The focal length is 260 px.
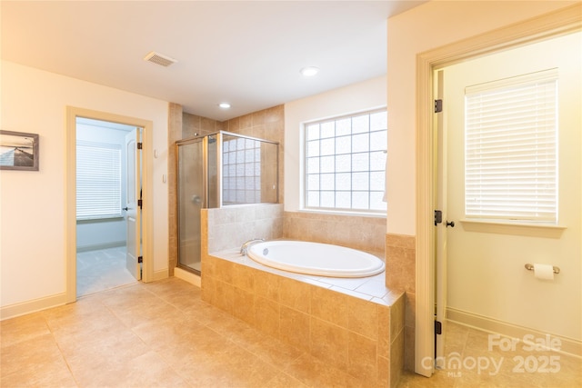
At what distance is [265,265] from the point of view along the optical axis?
2.21 meters

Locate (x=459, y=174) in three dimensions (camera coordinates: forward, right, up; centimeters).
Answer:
(223, 147, 17)

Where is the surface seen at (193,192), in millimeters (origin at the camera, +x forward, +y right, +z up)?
(3229, -1237, 23)

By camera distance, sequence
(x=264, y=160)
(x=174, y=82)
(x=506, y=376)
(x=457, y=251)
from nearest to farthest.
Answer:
(x=506, y=376) → (x=457, y=251) → (x=174, y=82) → (x=264, y=160)

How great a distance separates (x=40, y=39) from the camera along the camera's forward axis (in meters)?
1.93

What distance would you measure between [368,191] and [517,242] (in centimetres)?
130

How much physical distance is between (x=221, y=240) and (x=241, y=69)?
173 centimetres

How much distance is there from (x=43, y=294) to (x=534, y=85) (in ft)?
15.1

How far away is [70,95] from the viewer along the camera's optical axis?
259 cm

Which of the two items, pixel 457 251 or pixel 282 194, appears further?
pixel 282 194

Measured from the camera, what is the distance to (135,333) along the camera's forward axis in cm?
204

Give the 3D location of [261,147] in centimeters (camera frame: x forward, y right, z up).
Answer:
(332, -39, 60)

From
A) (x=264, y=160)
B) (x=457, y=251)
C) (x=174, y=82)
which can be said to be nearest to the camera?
(x=457, y=251)

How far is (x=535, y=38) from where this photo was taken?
1.29m

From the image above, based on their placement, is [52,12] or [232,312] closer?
[52,12]

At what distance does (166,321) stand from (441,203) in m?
2.40

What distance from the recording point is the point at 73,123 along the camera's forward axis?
2613 millimetres

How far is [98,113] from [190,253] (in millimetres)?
1908

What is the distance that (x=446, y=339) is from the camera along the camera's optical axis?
2.01 metres

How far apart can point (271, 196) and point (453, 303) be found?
2.27 meters

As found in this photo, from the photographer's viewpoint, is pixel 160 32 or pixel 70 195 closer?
pixel 160 32

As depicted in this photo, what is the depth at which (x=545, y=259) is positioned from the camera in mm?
1854

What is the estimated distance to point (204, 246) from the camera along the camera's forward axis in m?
2.64
